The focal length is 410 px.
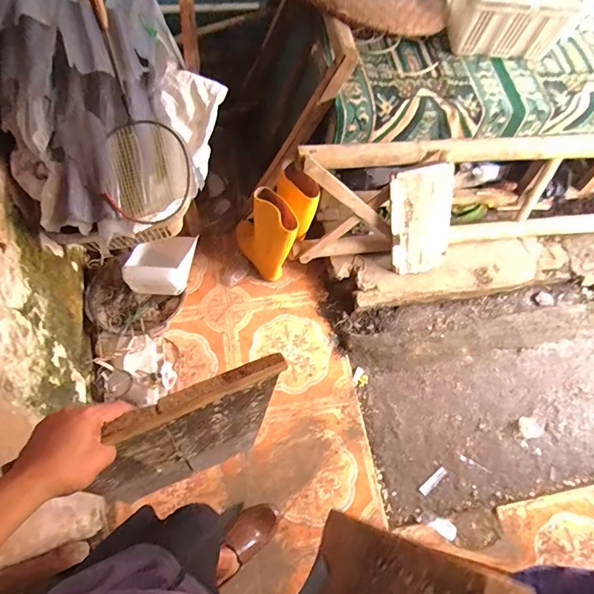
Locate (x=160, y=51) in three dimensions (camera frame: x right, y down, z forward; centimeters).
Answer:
(-35.4, -63.6, 105.8)

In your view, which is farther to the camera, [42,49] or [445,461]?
[445,461]

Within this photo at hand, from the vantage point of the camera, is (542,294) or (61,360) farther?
(542,294)

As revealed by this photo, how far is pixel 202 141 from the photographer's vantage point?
105.0cm

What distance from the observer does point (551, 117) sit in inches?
49.02

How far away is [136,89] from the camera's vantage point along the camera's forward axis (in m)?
0.96

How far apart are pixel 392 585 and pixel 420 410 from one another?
2.972 feet

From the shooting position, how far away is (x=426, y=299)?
4.974ft

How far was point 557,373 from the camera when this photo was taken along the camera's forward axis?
153.3 cm

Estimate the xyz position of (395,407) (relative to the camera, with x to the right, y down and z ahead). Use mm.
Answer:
(346, 390, 1438)

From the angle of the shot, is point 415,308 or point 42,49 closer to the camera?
point 42,49

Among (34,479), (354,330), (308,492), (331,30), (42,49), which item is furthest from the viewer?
(354,330)

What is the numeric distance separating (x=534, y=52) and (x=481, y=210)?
553 mm

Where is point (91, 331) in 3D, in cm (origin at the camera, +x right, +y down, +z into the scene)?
(-66.1, 11.2, 131.9)

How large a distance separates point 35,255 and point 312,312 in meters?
0.89

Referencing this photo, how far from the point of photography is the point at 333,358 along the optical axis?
1458mm

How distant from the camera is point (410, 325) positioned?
1.51 meters

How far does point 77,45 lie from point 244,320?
3.041ft

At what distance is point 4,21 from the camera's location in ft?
2.66

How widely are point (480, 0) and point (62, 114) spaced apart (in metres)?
1.14

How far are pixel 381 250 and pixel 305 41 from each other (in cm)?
73.1

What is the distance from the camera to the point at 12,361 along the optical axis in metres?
0.84

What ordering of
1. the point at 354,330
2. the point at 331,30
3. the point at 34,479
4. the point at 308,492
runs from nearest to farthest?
the point at 34,479 → the point at 331,30 → the point at 308,492 → the point at 354,330
